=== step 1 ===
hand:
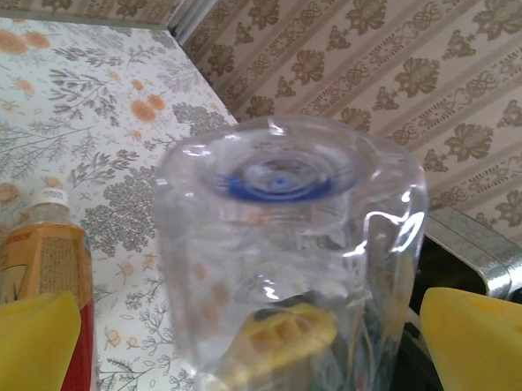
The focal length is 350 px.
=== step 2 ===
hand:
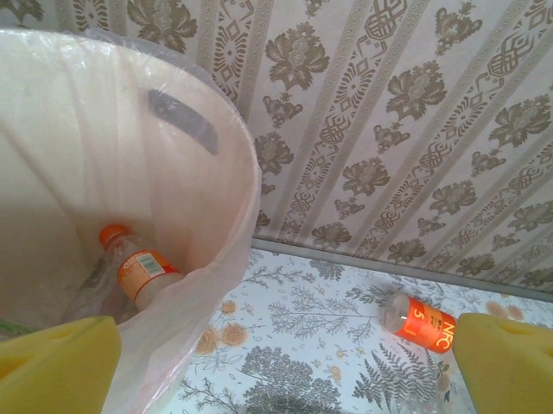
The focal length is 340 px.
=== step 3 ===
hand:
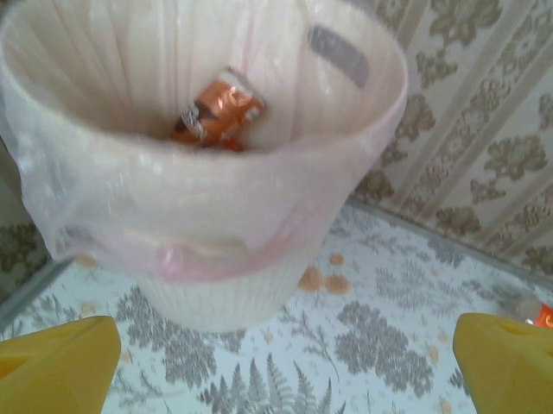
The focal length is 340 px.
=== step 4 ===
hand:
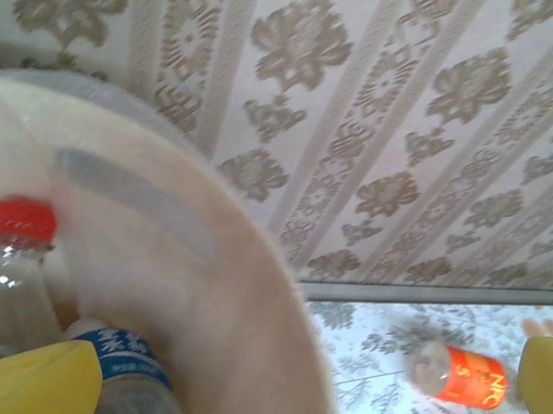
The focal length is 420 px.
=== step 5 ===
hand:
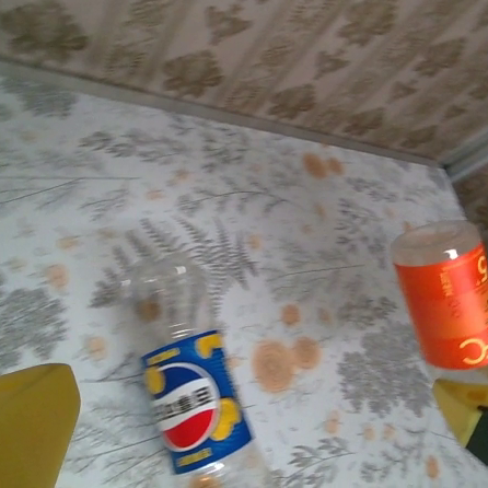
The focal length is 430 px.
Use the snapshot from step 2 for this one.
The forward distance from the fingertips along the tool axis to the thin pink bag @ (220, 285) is 6.0 cm.
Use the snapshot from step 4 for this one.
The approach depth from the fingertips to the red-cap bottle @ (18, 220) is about 10.9 cm.
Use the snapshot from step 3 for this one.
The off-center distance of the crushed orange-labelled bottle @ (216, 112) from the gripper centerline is 6.8 cm left.
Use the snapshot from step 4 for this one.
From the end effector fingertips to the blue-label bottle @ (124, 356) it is 17.6 cm.
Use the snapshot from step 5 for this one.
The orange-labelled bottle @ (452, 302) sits 19.8 cm from the gripper's fingertips.
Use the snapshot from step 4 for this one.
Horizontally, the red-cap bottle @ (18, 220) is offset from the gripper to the left.
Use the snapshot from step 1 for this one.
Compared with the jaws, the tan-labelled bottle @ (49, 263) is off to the left.
